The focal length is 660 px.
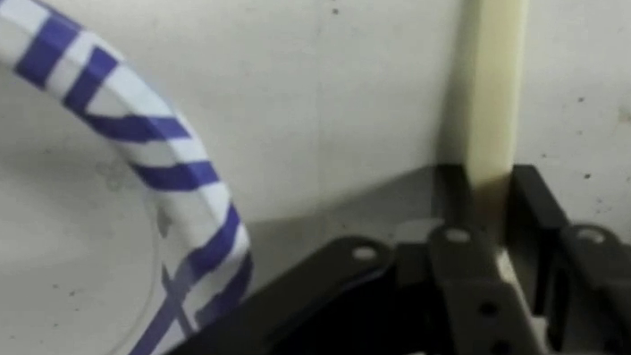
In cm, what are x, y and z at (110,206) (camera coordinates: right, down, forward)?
(-4.9, 0.7, 16.2)

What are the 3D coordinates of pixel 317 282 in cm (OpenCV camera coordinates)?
(0.1, 1.8, 11.3)

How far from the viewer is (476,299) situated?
3.93 inches

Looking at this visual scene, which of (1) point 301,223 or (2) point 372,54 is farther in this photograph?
(1) point 301,223

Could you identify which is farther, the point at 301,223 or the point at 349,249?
the point at 301,223

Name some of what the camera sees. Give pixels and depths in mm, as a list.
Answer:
- round bowl [171,173]: 120 mm

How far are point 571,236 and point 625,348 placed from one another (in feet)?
0.120

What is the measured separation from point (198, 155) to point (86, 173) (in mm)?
49

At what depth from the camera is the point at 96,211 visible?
16.3 centimetres

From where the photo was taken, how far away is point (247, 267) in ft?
0.442

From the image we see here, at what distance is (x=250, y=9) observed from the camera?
0.470ft

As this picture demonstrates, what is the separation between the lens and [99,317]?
177 mm

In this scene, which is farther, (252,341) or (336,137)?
(336,137)

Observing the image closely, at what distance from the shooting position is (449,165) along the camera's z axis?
0.162 m

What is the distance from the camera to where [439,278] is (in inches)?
4.37

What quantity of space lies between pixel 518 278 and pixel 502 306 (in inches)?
2.32

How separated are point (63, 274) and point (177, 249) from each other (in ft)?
0.178

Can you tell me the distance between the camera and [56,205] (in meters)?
0.162
